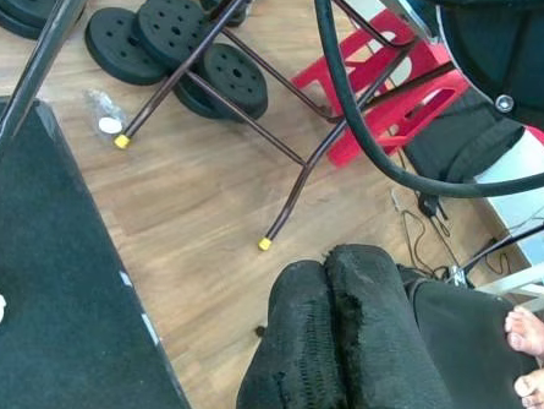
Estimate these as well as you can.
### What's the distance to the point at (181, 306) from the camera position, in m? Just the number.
1.013

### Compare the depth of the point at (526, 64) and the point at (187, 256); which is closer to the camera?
point at (526, 64)

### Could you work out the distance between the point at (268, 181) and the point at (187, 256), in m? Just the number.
0.349

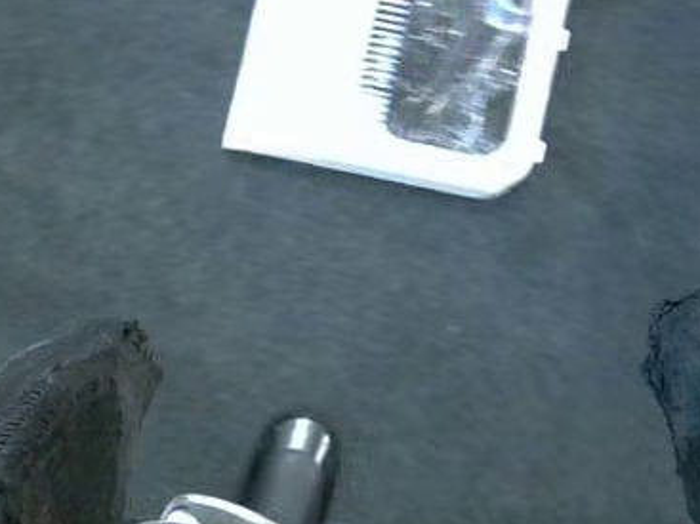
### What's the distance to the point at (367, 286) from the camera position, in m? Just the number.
0.653

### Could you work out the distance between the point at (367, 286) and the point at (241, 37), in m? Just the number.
0.243

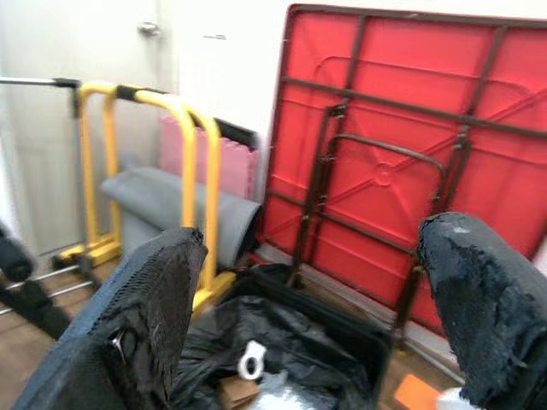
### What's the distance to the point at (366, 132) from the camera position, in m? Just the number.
1.045

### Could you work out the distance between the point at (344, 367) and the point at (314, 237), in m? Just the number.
0.469

